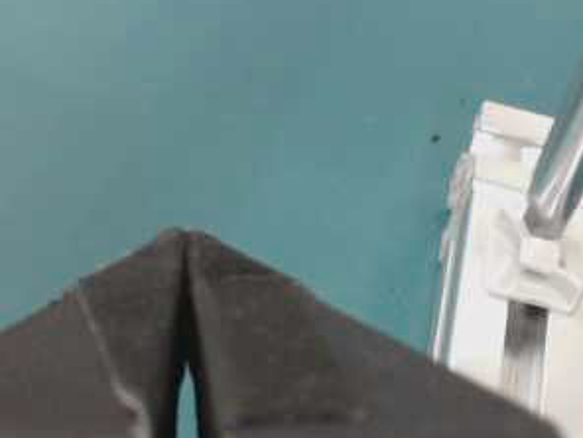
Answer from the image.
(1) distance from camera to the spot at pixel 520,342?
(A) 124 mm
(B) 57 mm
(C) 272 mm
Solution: C
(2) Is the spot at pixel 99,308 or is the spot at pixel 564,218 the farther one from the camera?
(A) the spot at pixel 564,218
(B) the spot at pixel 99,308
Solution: A
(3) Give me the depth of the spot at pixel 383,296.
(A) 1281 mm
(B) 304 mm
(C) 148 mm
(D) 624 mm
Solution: B
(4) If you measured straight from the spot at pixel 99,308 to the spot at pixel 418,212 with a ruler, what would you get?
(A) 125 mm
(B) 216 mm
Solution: B
